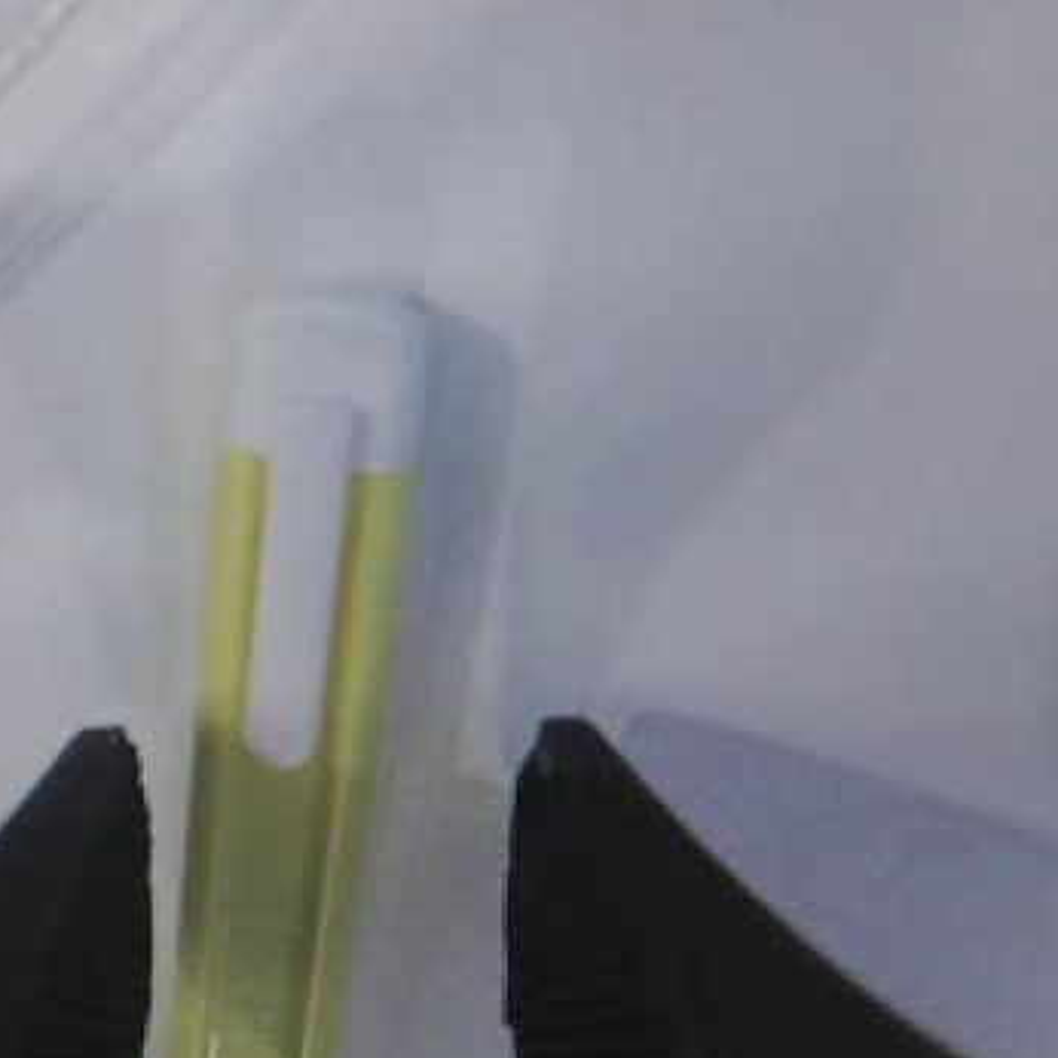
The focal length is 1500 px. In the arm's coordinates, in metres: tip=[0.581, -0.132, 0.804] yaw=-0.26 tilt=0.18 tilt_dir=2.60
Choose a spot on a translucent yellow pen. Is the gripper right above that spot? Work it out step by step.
Translucent yellow pen: at (279, 848)
Going straight down, the gripper lands at: (317, 765)
Gap right in the image ≈ -0.003 m
Gap up in the image ≈ -0.008 m
Image right, in the arm's axes = (cos(yaw), sin(yaw)) = (cos(-0.26), sin(-0.26)) = (0.966, -0.257)
Image up, in the arm's axes = (-sin(yaw), cos(yaw)) = (0.257, 0.966)
Move = gap right · image right + gap up · image up = -0.003 · (0.966, -0.257) + (-0.008) · (0.257, 0.966) = (-0.005, -0.007) m
Goal = tip + move = (0.581, -0.132) + (-0.005, -0.007) = (0.576, -0.139) m
Length of the move = √((-0.005)² + (-0.007)²) = 0.009 m
Lined up (within 0.02 m)? 0.009 < 0.02, so yes
